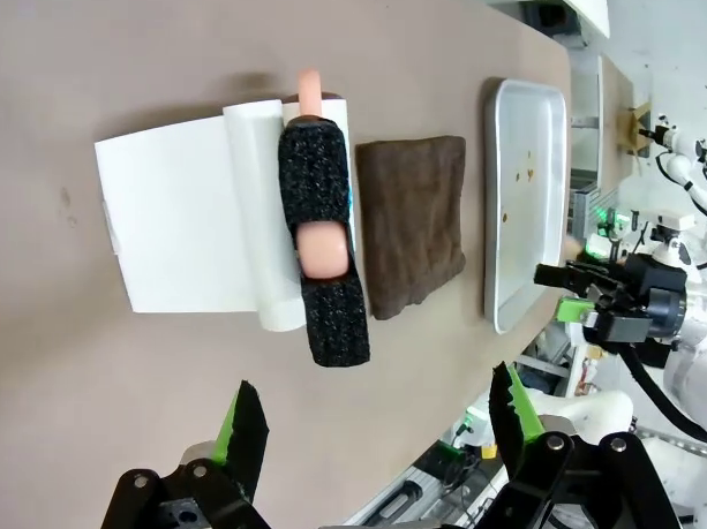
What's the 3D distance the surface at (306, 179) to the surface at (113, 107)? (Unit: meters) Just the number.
0.155
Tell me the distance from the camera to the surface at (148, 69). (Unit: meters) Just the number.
0.204
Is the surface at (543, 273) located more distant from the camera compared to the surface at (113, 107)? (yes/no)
yes
